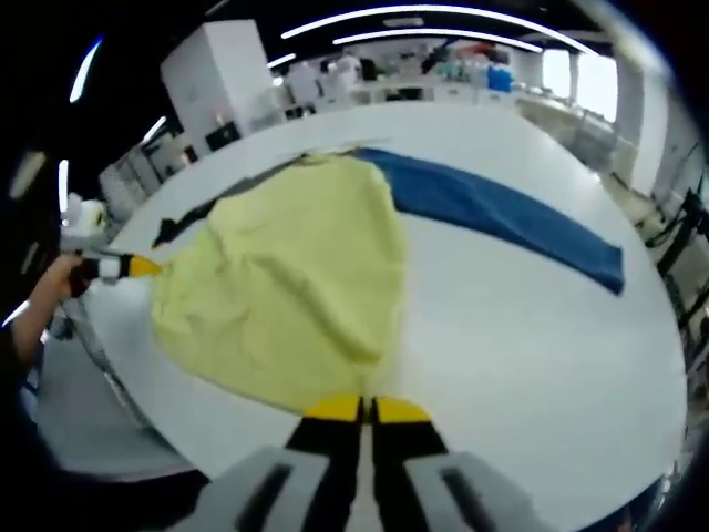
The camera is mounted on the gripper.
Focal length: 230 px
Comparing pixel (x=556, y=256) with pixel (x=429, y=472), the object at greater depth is pixel (x=556, y=256).
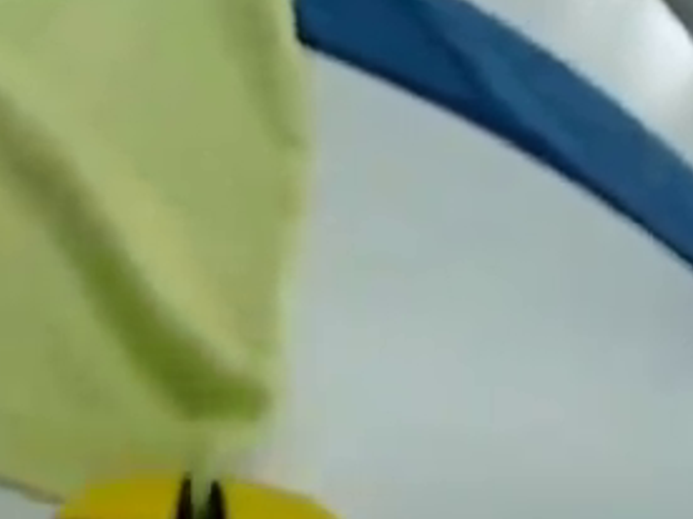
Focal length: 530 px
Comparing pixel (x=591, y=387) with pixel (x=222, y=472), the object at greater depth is pixel (x=591, y=387).
